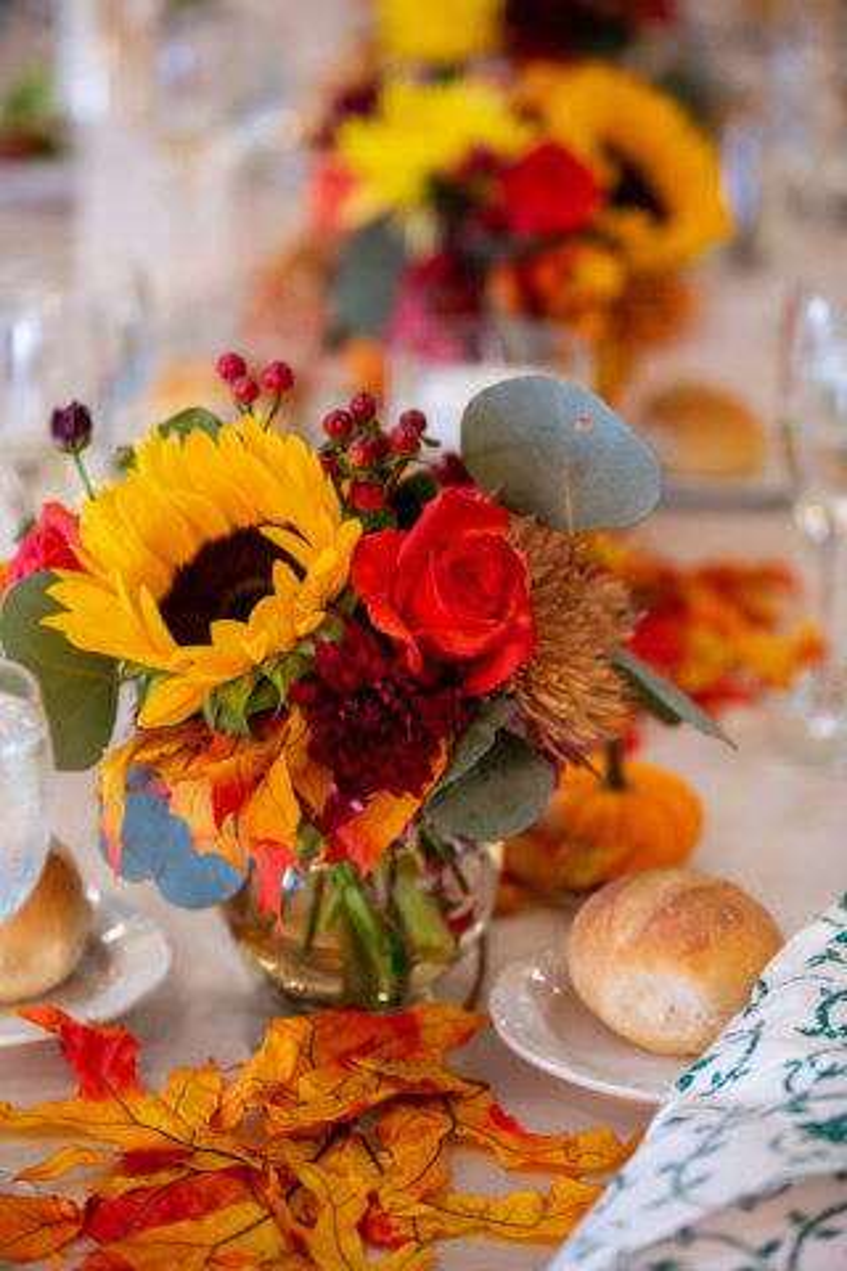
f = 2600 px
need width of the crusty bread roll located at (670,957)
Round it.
8 cm.

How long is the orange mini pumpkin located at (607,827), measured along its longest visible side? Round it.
9 cm.

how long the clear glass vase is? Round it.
11 cm.

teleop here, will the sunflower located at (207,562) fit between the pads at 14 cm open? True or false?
True.

